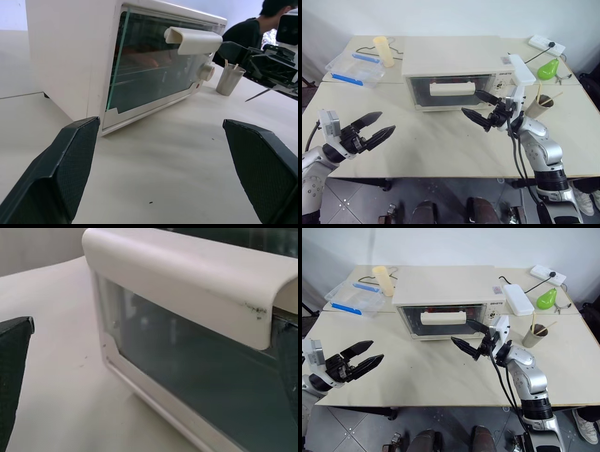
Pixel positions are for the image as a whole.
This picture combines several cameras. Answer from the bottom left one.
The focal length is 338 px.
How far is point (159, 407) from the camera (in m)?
0.249
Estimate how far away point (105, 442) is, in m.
0.272
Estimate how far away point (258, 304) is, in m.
0.097
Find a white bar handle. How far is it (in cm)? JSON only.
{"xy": [191, 277], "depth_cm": 12.1}
